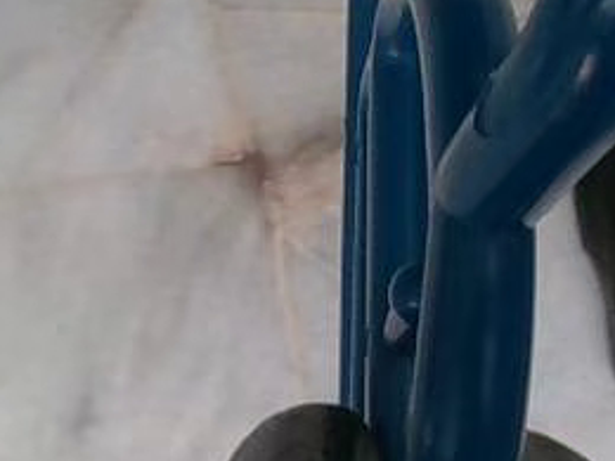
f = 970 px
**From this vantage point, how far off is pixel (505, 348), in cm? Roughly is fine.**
about 7 cm

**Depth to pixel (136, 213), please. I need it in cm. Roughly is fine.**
about 65 cm

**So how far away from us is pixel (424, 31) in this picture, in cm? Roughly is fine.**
about 9 cm

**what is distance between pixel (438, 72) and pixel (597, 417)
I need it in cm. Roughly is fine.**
about 58 cm

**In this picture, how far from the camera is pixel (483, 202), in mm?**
about 67 mm

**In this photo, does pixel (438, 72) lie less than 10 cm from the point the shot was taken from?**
yes

